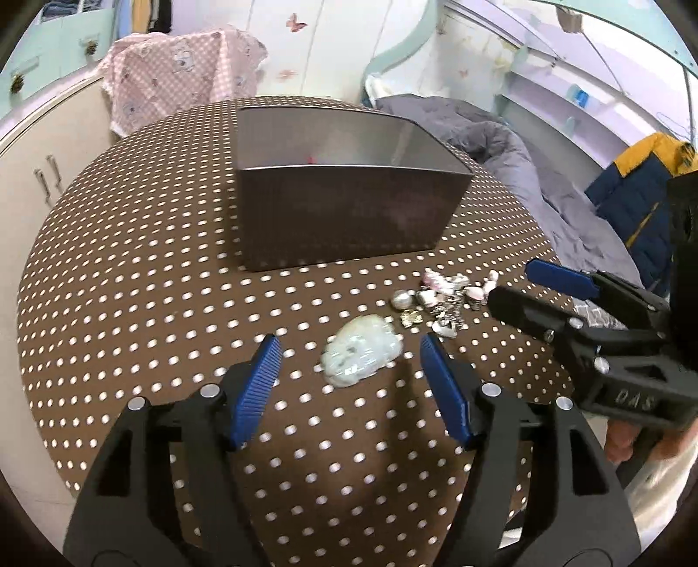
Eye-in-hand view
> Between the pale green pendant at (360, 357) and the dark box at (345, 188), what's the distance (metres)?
About 0.081 m
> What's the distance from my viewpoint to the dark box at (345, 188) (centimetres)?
About 12.6 cm
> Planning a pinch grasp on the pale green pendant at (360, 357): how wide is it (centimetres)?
About 2.8 cm
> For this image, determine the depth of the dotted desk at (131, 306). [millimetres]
About 114 mm
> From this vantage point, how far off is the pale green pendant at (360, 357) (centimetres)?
About 12.3 cm
